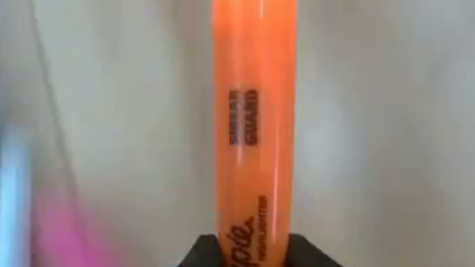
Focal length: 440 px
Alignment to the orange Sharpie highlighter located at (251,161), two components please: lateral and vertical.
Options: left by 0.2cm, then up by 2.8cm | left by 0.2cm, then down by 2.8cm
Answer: left by 0.2cm, then up by 2.8cm
